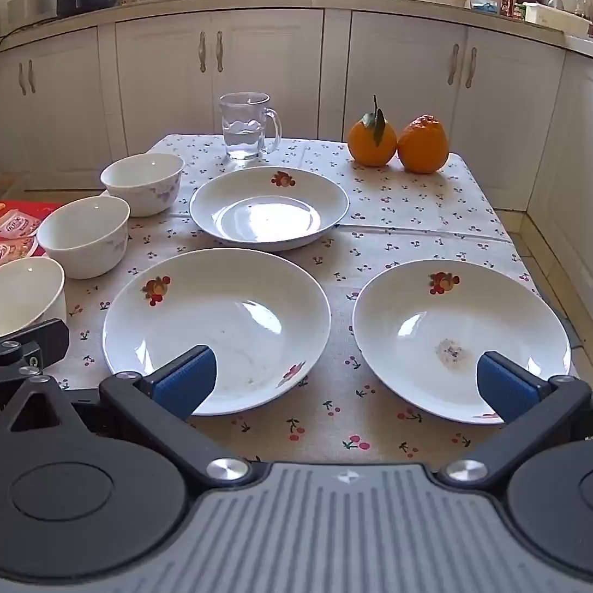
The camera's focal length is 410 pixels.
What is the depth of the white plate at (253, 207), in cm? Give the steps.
Real size ≈ 17.9 cm
Edge pixels: (191, 201), (344, 215)
Apparent size = sqrt((344 - 191)^2 + (215 - 201)^2) = 154 px
Depth = focal length * real size / apparent size = 410 * 17.9 / 154 = 47.7 cm
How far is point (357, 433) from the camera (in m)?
0.26
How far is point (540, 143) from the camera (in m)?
1.35
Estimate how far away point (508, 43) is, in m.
1.14
